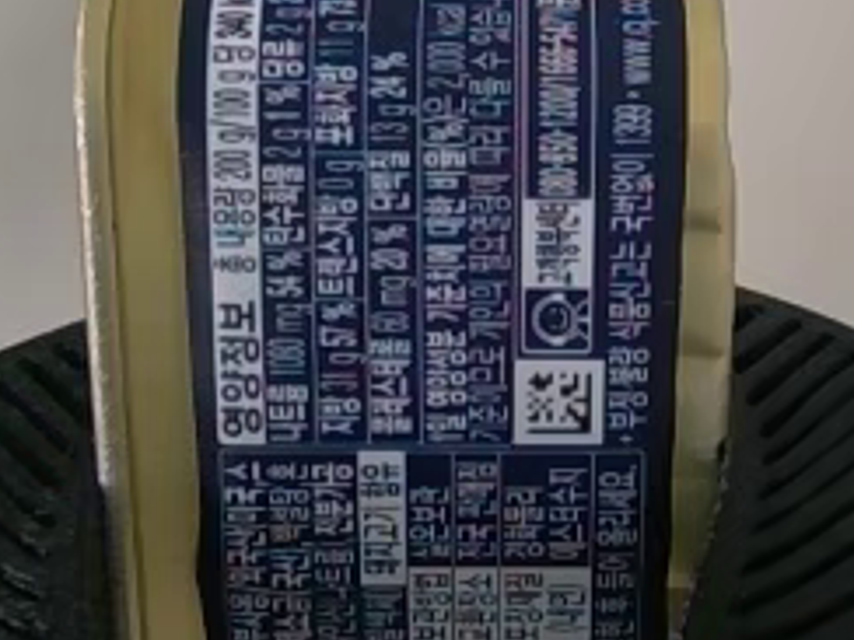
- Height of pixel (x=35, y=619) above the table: 15 cm.
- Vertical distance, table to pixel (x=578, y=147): 15 cm.
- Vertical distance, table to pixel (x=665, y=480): 13 cm.
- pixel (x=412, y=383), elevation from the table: 14 cm.
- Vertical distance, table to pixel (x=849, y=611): 14 cm.
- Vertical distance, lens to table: 22 cm.
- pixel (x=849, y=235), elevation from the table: 0 cm.
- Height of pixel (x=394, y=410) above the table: 14 cm.
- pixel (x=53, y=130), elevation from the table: 0 cm.
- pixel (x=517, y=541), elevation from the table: 13 cm.
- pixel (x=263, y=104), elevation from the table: 16 cm.
